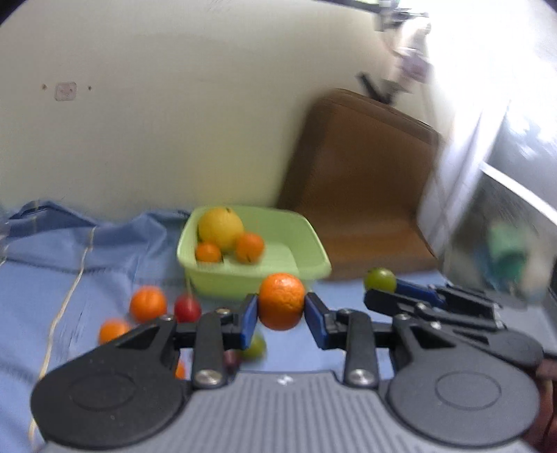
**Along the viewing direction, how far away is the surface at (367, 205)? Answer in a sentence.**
The surface at (367, 205) appears at a camera distance of 48.0cm.

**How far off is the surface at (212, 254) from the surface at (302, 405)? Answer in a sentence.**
The distance of the surface at (302, 405) from the surface at (212, 254) is about 28.4cm.

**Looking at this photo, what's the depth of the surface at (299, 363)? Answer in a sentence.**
The z-distance from the camera to the surface at (299, 363) is 23.4cm.

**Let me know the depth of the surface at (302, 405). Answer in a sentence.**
The estimated depth of the surface at (302, 405) from the camera is 5.1cm.

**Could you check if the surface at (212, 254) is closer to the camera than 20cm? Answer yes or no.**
no

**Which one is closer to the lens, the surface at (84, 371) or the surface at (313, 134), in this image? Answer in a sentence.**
Of the surface at (84, 371) and the surface at (313, 134), nearest the camera position is the surface at (84, 371).

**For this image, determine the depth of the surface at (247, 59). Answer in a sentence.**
The distance from the camera to the surface at (247, 59) is 28.1cm.

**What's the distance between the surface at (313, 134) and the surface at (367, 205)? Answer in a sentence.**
A straight line from the surface at (313, 134) to the surface at (367, 205) would be 19.0cm long.

